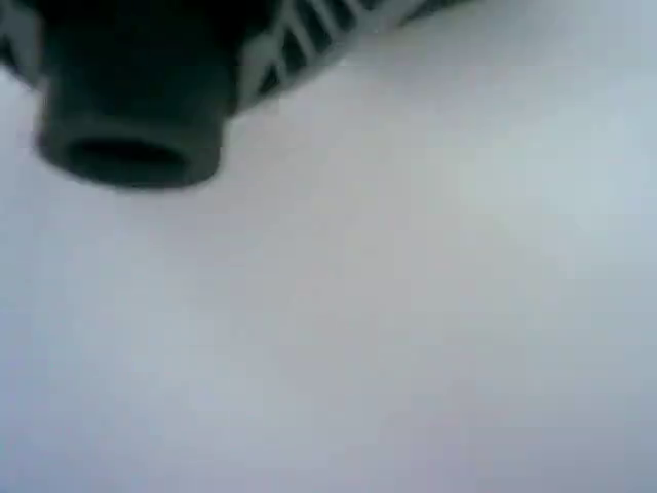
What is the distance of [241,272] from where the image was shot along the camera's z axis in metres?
0.168

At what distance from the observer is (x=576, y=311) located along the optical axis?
160 millimetres

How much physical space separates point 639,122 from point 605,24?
1.27 inches

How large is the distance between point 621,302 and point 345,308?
93 mm

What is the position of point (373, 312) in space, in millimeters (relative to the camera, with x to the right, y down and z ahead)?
(18, 26, 167)

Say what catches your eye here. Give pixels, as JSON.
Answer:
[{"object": "black sleeve", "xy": [133, 117]}]

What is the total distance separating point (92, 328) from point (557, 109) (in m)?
0.182

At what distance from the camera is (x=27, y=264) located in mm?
176

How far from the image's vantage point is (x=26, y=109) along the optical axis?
0.530 feet

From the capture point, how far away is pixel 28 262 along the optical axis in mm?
176

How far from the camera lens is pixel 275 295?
16.9 centimetres

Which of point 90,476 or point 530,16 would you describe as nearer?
point 530,16

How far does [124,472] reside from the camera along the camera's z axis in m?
0.195

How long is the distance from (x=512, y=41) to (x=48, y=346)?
7.84 inches

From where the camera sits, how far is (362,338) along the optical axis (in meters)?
0.169

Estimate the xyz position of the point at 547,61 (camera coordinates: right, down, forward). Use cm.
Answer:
(7.0, -5.5, 14.6)
